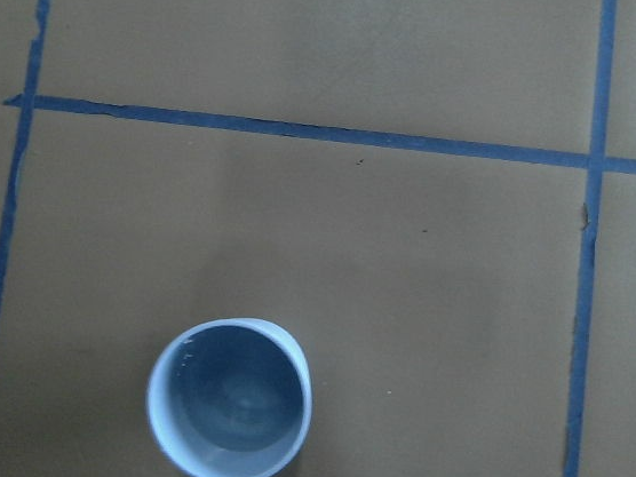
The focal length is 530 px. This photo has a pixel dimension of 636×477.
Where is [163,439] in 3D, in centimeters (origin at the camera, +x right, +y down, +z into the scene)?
(-7.6, 9.9, 26.1)

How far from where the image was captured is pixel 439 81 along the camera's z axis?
0.369 m

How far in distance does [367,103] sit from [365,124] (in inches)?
0.58

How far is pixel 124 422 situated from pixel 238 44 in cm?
27.6

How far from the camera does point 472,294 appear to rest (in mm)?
359

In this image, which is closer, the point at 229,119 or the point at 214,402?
the point at 214,402

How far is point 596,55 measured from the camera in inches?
14.37

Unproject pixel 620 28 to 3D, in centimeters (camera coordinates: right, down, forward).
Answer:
(21.1, -14.7, 36.5)

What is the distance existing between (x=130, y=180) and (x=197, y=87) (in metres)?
0.081

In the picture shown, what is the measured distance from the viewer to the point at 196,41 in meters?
0.378

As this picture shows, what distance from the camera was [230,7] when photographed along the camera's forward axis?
0.378 metres

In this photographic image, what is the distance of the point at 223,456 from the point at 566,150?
0.294 m

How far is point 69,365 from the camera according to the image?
0.367 m

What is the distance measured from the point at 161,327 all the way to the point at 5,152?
17.0cm

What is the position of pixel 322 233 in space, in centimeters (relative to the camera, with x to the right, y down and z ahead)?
(0.3, -0.3, 36.6)

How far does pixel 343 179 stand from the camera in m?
0.367

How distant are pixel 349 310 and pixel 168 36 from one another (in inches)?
9.23

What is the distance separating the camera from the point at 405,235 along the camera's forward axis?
1.191 feet

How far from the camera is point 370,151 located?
0.368 m
